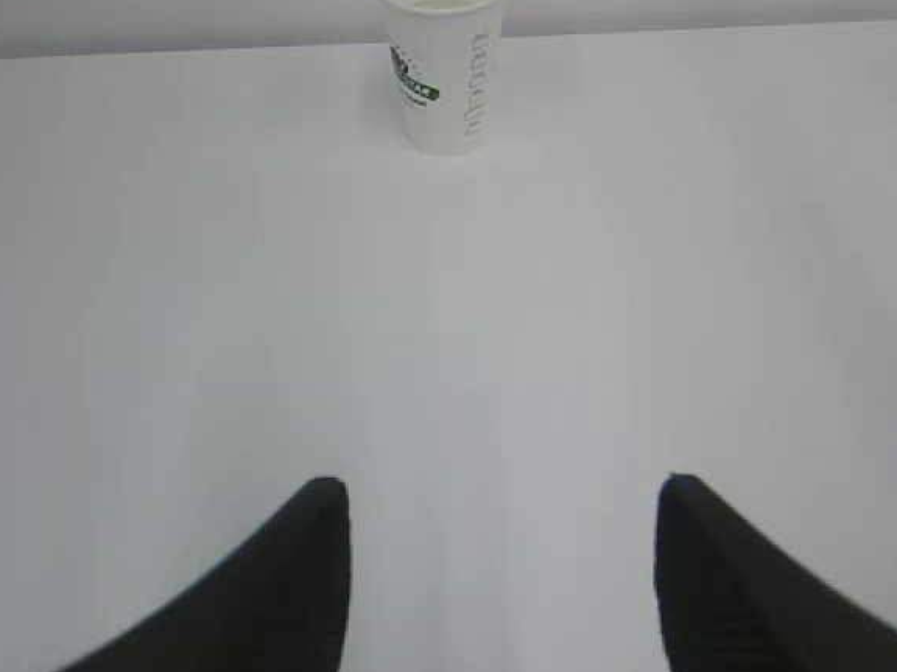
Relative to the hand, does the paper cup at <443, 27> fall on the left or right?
I'm going with left.

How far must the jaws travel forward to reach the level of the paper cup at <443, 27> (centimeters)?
That'd be 38.5 cm.

